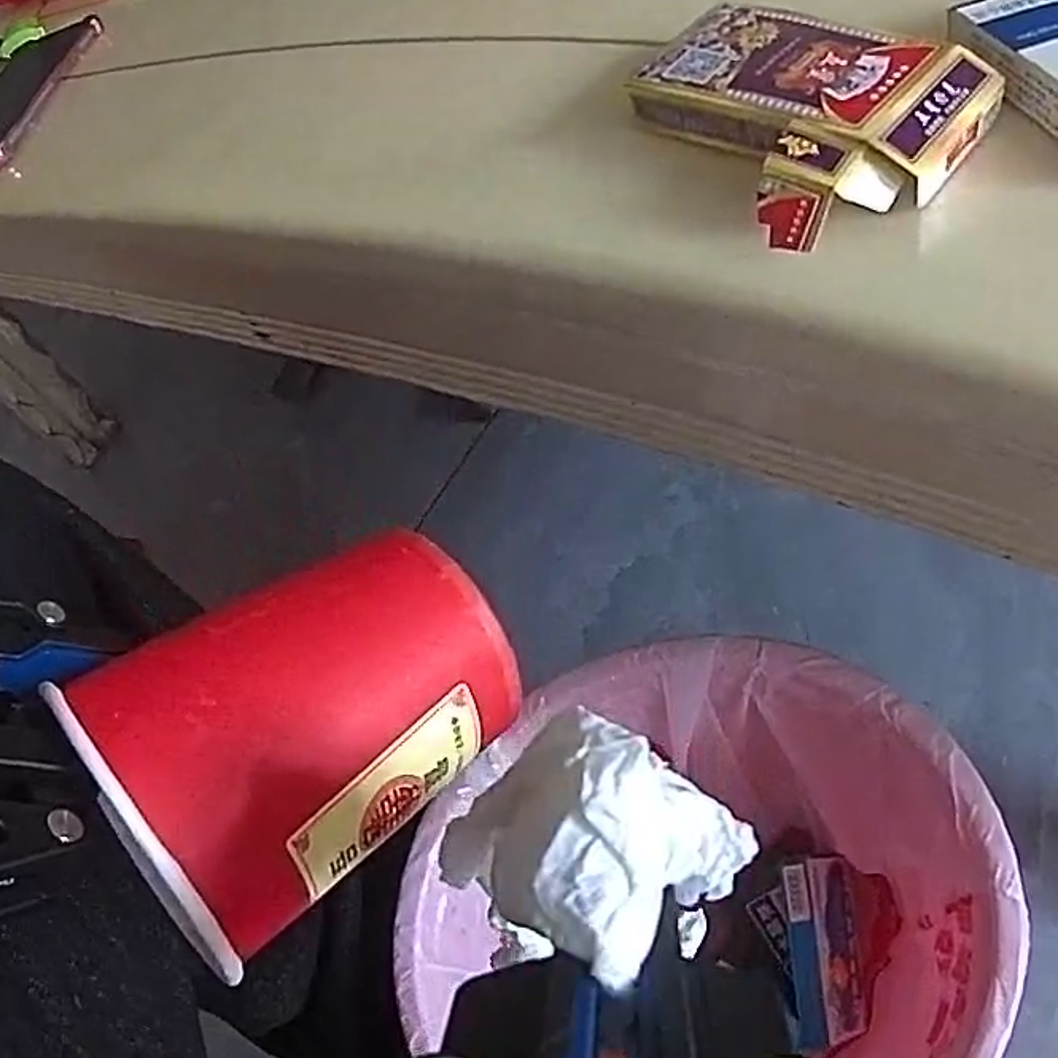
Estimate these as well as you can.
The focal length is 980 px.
the location of the bin at 947,850 relative to the phone at 8,102, in camera left/right, up/down, forward/back: 513 millimetres right, 422 millimetres down and 64 millimetres back
Vertical direction of the cup from the phone in the frame: down
In the photo, the cup appears, relative to the crumpled white tissue, more to the left.
The horizontal direction the cup must move in the image to reach the purple card box at 820,94 is right.
